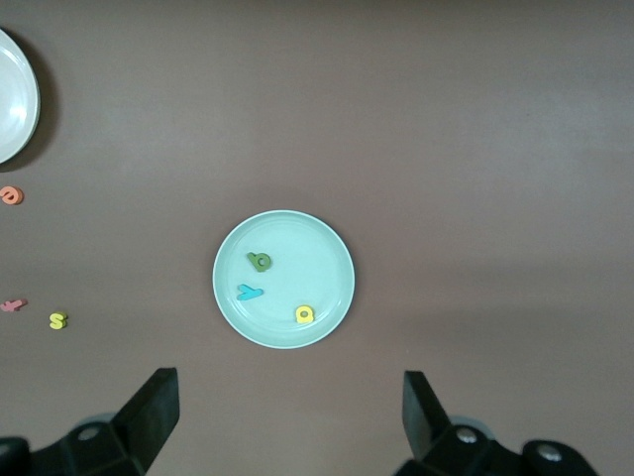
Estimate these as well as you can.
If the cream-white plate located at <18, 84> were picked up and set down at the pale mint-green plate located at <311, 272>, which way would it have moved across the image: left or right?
Right
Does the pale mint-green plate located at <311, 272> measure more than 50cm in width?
No
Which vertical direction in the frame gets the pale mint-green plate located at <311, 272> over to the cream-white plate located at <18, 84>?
Up
